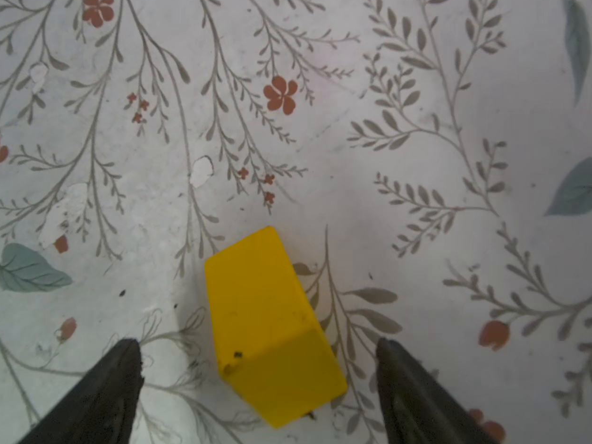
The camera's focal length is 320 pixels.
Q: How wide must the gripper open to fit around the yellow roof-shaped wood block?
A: 1.2 inches
